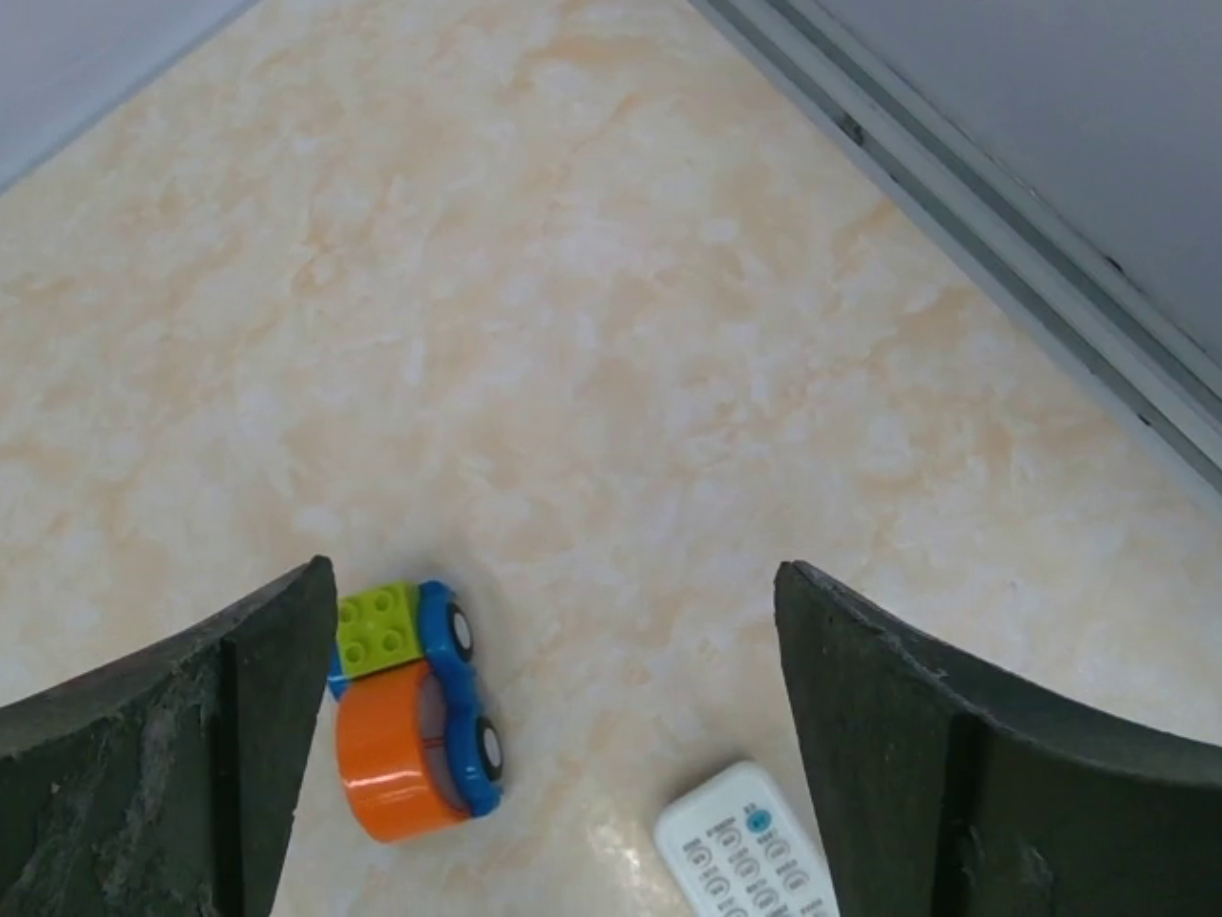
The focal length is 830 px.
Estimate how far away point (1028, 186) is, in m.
0.360
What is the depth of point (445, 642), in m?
0.325
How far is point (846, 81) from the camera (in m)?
0.387
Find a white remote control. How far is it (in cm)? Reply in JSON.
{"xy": [728, 835], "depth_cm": 29.5}
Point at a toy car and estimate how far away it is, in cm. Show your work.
Position in the image: (421, 744)
Endpoints: (376, 590), (437, 828)
Span in the image = sqrt((437 - 376)^2 + (828 - 590)^2) = 246 px
Real span: about 9.1 cm
Distance from the camera = focal length * real span / span in the image = 830 * 9.1 / 246 = 30.7 cm
